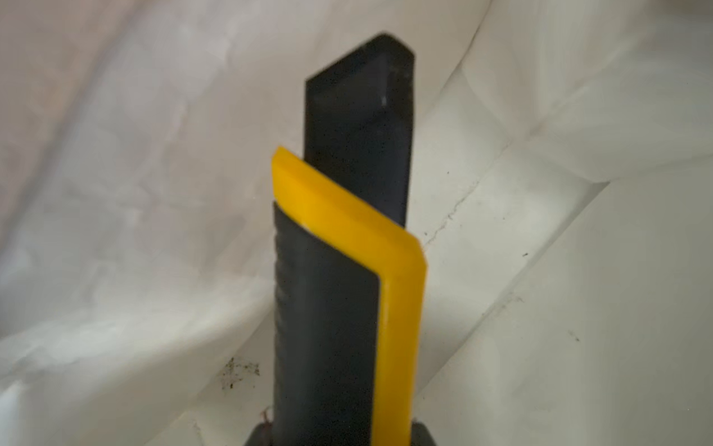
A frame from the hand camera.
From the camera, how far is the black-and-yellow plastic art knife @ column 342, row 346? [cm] 7.0 centimetres
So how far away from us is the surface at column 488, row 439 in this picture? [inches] 9.6 inches
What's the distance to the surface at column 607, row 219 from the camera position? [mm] 235 millimetres
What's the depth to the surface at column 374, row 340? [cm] 7.0 centimetres
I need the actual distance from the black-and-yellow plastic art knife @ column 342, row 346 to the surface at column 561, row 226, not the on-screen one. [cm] 21.3 centimetres
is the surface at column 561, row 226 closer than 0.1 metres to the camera no
